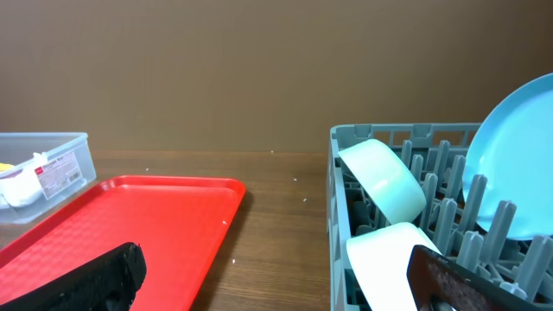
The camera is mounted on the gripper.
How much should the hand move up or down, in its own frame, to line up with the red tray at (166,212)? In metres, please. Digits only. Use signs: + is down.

0.205

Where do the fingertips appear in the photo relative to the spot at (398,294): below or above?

above

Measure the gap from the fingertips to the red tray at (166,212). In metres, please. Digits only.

0.406

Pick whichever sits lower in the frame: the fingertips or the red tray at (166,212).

the fingertips

